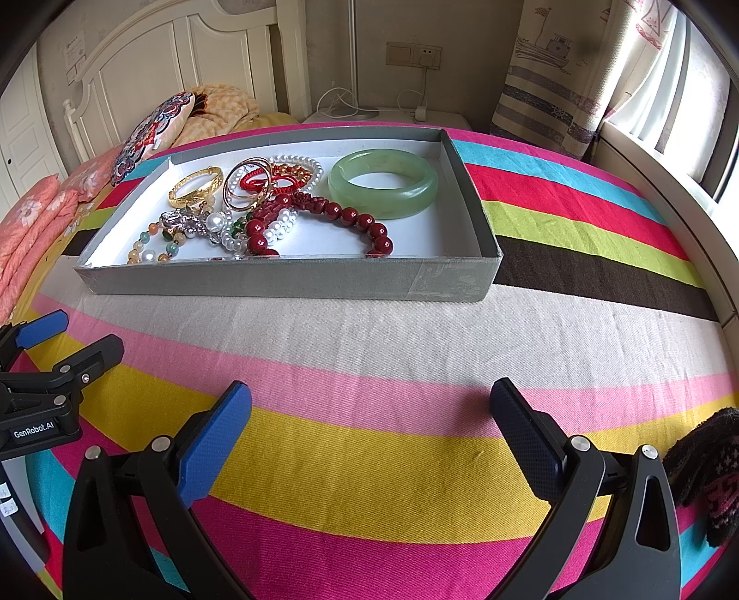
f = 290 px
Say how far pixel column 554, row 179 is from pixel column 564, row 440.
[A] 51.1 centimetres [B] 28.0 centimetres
B
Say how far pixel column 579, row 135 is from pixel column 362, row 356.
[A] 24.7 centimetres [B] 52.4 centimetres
B
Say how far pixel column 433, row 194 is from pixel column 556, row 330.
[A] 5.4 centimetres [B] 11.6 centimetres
B
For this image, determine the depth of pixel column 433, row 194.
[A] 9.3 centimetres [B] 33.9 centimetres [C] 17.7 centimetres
C
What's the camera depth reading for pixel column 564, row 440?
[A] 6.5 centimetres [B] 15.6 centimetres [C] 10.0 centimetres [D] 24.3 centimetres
A
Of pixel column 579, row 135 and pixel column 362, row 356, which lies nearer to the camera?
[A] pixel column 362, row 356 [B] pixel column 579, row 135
A
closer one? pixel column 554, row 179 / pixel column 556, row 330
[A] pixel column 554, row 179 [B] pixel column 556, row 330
B
